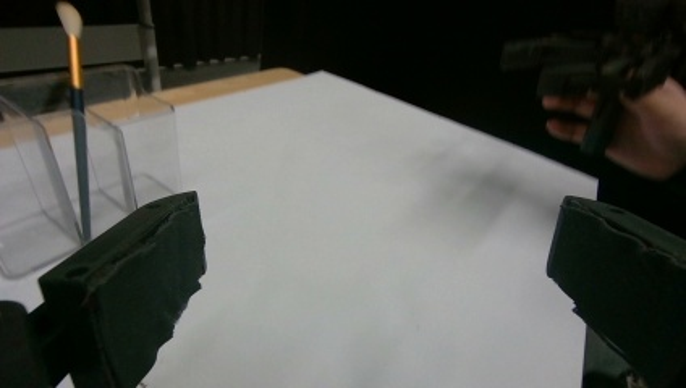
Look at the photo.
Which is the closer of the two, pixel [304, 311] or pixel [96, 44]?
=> Pixel [304, 311]
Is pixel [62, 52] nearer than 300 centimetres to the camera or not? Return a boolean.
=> True
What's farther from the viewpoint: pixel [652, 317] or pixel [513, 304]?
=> Pixel [513, 304]
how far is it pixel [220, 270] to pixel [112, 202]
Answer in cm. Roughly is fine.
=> 9 centimetres
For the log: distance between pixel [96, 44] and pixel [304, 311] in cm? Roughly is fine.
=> 176 centimetres
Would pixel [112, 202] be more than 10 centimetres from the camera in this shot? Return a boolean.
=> True
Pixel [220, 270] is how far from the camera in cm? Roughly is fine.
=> 26 centimetres
